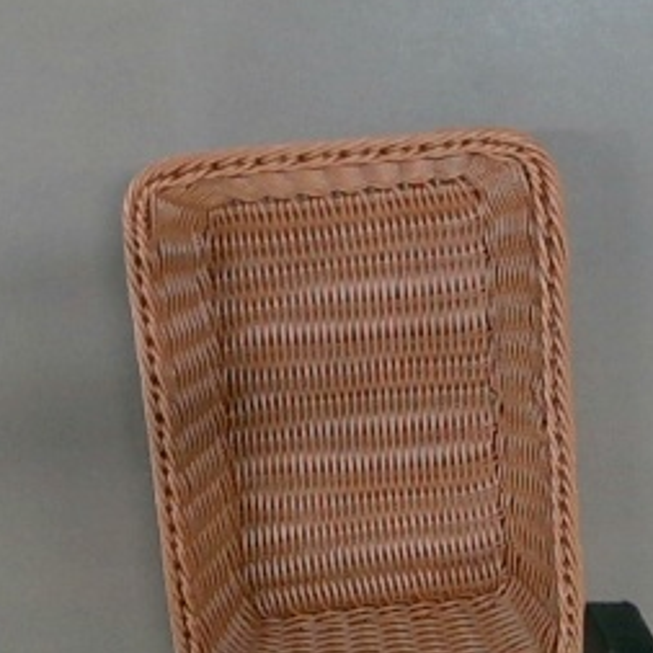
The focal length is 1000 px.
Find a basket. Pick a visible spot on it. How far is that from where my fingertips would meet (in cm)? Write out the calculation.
Where the fingertips would meet: pixel (291, 623), depth ≈ 16.4 cm
Basket: pixel (354, 305), depth ≈ 62.2 cm
Ahead = object depth − fingertip depth = 62.2 − 16.4 = 45.8 cm
Right of the fingertips ≈ 0.9 cm
Down from the fingertips ≈ -3.1 cm
Straight-line distance = √(ahead² + right² + down²) = √(45.8² + 0.9² + (-3.1)²) = 45.9 cm
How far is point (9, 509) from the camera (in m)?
0.655
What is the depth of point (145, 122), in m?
0.612
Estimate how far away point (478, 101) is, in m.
0.603
